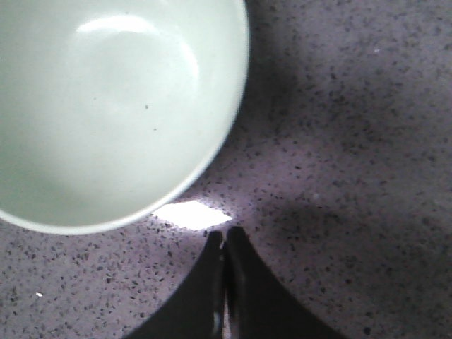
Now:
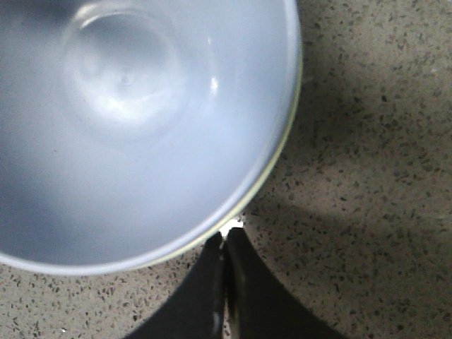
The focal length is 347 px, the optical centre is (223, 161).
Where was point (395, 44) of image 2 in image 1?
[342, 26]
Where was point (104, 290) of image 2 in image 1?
[79, 256]
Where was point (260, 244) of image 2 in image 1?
[224, 210]
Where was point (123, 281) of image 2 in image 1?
[96, 247]
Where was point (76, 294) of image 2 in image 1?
[52, 260]
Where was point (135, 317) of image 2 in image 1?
[108, 280]
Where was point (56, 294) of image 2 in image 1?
[32, 261]
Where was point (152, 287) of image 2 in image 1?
[124, 252]
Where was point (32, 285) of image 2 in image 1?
[9, 253]
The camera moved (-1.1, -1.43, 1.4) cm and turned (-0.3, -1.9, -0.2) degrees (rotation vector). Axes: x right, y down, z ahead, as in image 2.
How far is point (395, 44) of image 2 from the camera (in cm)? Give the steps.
Same point in image 1: (342, 26)
Lens distortion: small
With the camera's turn undone = (342, 26) rotated by (0.3, 1.9, 0.2) degrees = (356, 23)
Parallax in x = 356 - 395 = -39 px
Pixels from centre = 356 - 223 = 133 px
Depth = (focal length * move right - pixels from centre * move ahead) / parallax = (347 * (-1.1) - 133 * 1.4) / (-39) = (-381.7 - 186.2) / (-39) = -567.9 / (-39) = 14.6 cm
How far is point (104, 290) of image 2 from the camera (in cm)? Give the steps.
Same point in image 1: (79, 256)
Lens distortion: small
With the camera's turn undone = (79, 256) rotated by (0.3, 1.9, 0.2) degrees = (92, 252)
Parallax in y = 252 - 290 = -38 px
Pixels from centre = 252 - 161 = 91 px
Depth = (focal length * move down - pixels from centre * move ahead) / parallax = (347 * (-1.43) - 91 * 1.4) / (-38) = (-496.21 - 127.4) / (-38) = -623.61 / (-38) = 16.4 cm
